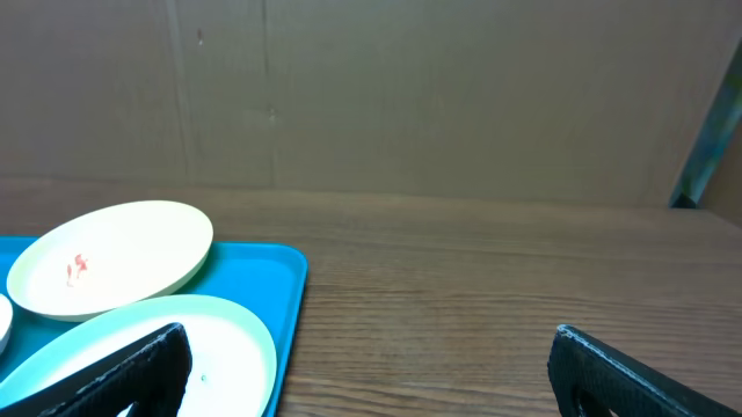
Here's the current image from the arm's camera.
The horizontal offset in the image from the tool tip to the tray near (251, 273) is 13.2 centimeters to the left.
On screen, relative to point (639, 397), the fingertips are higher.
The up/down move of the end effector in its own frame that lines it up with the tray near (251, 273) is 17.1 centimeters down.
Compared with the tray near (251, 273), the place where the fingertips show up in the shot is lower.
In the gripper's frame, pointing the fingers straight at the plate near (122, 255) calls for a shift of 28.6 centimeters to the left and 15.9 centimeters down.
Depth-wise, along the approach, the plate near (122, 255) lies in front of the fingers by 29.6 centimeters.
